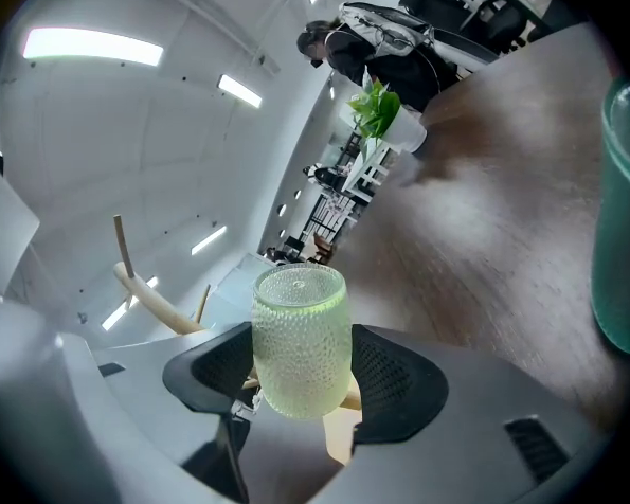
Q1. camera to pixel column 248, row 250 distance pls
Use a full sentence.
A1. The distance from the camera to pixel column 248, row 250 is 17.8 ft.

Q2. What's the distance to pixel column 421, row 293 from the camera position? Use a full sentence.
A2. Pixel column 421, row 293 sits 0.6 ft from the camera.

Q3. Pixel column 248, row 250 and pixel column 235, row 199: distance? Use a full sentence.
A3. The direct distance between pixel column 248, row 250 and pixel column 235, row 199 works out to 6.1 ft.

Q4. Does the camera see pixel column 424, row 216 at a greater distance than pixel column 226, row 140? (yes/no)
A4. no

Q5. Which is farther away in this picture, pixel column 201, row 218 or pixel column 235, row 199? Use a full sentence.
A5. Given pixel column 201, row 218 and pixel column 235, row 199, the farther one from the lens is pixel column 235, row 199.

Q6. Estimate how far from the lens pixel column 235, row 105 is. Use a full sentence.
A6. Pixel column 235, row 105 has a depth from the camera of 8.1 ft.

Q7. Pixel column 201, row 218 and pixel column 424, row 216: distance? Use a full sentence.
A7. The vector from pixel column 201, row 218 to pixel column 424, row 216 has a length of 16.1 ft.

